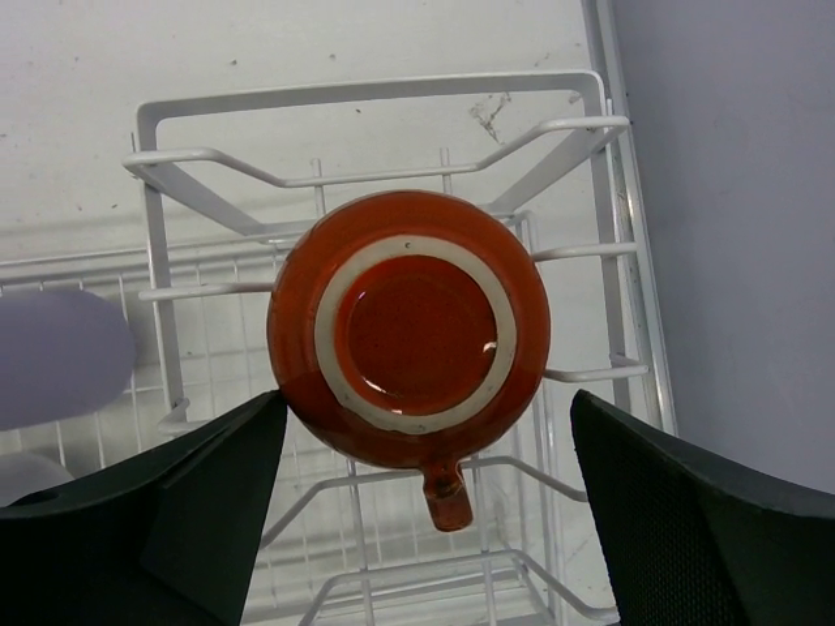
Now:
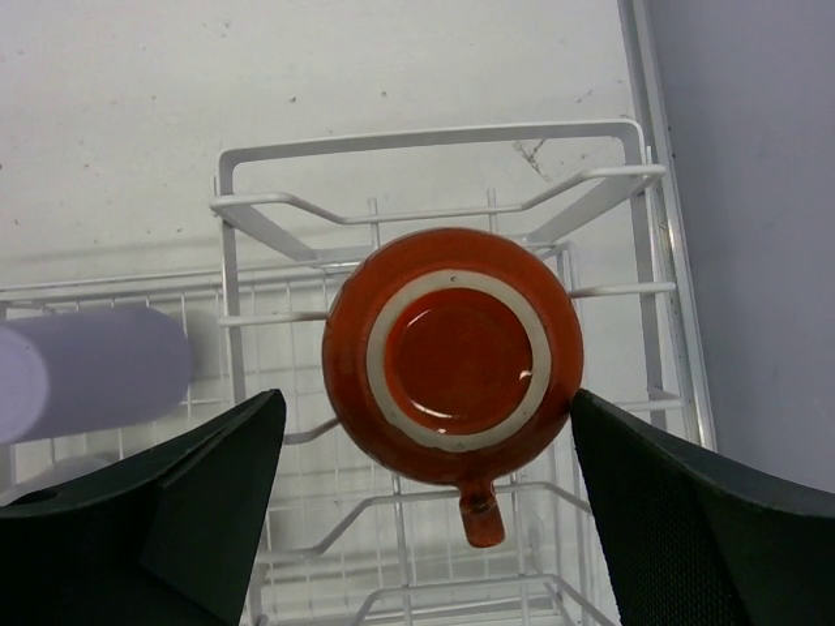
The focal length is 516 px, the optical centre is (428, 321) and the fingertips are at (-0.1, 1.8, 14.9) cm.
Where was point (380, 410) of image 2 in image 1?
[332, 392]
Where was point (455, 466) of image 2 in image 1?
[417, 448]
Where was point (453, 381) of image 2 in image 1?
[411, 357]
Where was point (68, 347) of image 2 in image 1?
out of view
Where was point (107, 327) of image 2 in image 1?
[33, 314]
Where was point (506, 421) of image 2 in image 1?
[470, 399]
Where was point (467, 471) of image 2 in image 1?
[430, 454]
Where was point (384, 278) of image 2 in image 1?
[332, 246]
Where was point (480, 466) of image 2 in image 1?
[444, 447]
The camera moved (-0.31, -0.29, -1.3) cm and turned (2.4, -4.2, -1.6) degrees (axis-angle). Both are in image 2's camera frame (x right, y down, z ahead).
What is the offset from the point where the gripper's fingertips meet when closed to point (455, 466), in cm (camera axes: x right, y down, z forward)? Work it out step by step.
Match in image 1: (417, 448)
Lens distortion: small
With the camera's turn undone = (417, 448) rotated by (-2.4, 4.2, 1.6) degrees = (451, 471)
Parallax in y = 471 - 466 = 5 px, too small to triangulate
Depth: about 14.8 cm
Right of the camera = (x - centre x) * depth / focal length = (455 - 428) * 14.8 / 516 = 0.8 cm
Down from the camera = (y - centre y) * depth / focal length = (466 - 321) * 14.8 / 516 = 4.2 cm
From the fingertips = (right, down, depth) - fingertips = (0.8, 4.2, 14.8) - (-0.1, 1.8, 14.9) = (0.9, 2.4, -0.1) cm
If I closed now, would that point be between the fingertips? maybe
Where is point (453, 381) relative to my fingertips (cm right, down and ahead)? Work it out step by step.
Match in image 1: (411, 357)
Lens distortion: small
With the camera's turn undone = (411, 357) rotated by (-2.4, 4.2, 1.6) degrees = (448, 379)
Parallax in x = 448 - 453 = -5 px, too small to triangulate
Depth: about 14.4 cm
Right of the camera = (x - centre x) * depth / focal length = (453 - 428) * 14.4 / 516 = 0.7 cm
Down from the camera = (y - centre y) * depth / focal length = (381 - 321) * 14.4 / 516 = 1.7 cm
From the fingertips = (right, down, depth) - fingertips = (0.7, 1.7, 14.4) - (-0.1, 1.8, 14.9) = (0.8, -0.1, -0.5) cm
If I closed now, would that point be between the fingertips? yes
